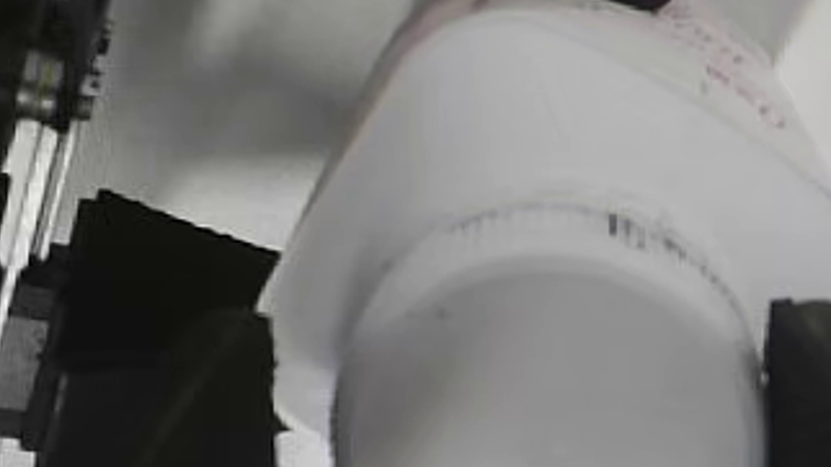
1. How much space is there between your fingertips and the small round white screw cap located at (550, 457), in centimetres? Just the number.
1
